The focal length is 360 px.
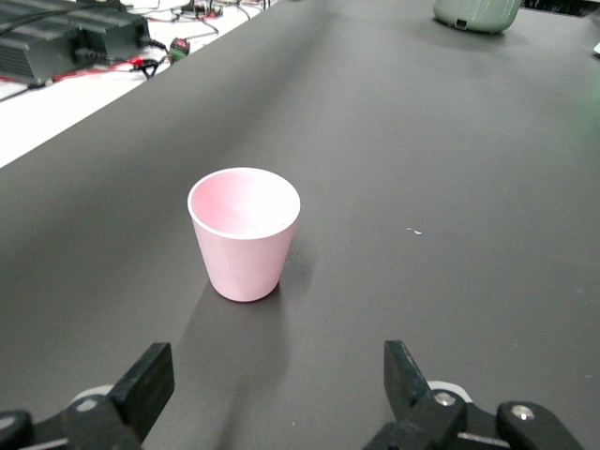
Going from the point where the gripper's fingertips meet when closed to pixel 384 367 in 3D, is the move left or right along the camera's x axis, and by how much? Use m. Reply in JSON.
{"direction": "right", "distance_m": 0.043}

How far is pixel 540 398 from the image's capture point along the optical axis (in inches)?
9.97

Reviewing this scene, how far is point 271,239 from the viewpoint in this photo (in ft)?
0.757

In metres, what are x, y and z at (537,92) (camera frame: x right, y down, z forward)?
(0.481, -0.280, 0.738)

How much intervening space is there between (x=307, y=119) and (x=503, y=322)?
1.210ft

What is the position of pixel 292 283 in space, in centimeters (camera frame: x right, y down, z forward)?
(-0.8, 4.6, 30.6)

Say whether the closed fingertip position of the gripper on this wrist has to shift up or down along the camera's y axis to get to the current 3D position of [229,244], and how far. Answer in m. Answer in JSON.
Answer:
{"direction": "up", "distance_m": 0.053}

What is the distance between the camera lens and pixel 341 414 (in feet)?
0.758

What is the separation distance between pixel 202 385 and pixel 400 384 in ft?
0.513

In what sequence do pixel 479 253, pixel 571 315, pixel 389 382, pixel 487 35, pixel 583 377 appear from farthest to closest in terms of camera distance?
pixel 487 35 → pixel 479 253 → pixel 571 315 → pixel 583 377 → pixel 389 382

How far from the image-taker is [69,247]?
30.8 centimetres

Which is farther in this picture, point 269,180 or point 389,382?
point 269,180

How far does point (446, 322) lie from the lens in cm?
29.3

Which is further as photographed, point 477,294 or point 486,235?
point 486,235

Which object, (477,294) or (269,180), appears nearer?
(269,180)

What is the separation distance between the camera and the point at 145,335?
257 mm

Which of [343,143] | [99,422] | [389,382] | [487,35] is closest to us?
[99,422]

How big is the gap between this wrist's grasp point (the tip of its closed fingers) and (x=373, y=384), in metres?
0.112

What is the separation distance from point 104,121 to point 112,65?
190 millimetres

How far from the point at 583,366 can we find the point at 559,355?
0.017m

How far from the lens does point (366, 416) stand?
0.761 feet

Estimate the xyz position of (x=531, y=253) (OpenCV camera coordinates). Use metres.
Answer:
(0.232, 0.025, 0.367)

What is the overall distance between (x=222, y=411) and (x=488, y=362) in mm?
195

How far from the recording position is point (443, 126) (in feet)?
1.858

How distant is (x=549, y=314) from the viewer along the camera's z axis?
1.018ft

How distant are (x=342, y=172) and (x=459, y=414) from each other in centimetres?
36.0

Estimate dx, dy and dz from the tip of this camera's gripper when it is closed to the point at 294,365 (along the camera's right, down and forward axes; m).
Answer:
(0.005, 0.033, 0.088)
